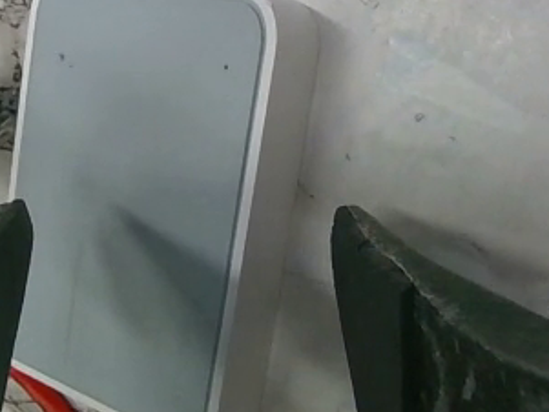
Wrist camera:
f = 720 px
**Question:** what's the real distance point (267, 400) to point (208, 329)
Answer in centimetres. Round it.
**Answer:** About 3 centimetres

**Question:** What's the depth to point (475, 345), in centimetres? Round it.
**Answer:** About 8 centimetres

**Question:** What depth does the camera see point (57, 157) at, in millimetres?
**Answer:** About 170 millimetres

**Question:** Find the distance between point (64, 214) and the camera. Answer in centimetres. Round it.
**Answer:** About 17 centimetres

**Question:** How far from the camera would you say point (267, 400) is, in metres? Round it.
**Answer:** About 0.18 metres

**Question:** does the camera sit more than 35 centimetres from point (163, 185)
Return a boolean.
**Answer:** False

